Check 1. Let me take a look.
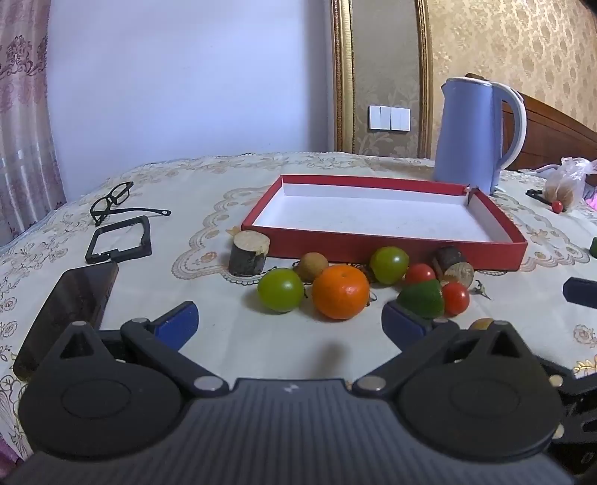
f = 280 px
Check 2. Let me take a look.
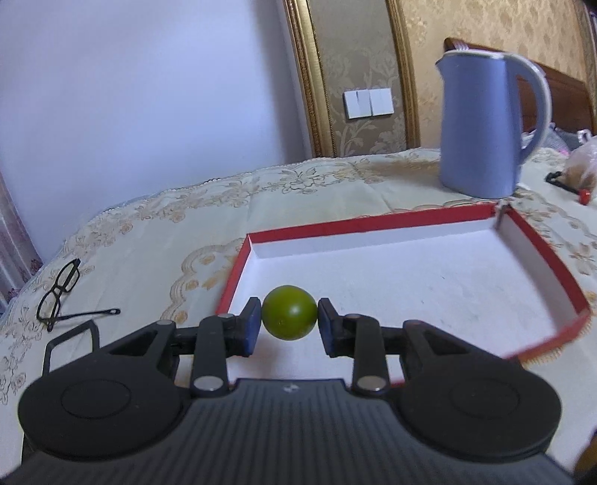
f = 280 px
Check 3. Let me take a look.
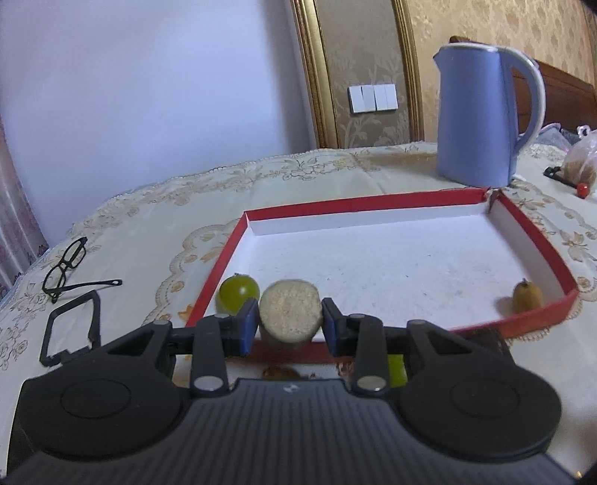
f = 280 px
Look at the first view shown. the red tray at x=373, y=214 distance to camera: 36.8 centimeters
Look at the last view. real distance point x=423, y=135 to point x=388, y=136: 15.7 centimeters
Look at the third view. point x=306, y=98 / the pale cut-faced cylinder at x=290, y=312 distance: 83.4 centimeters
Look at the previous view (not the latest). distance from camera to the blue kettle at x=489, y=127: 30.8 centimeters
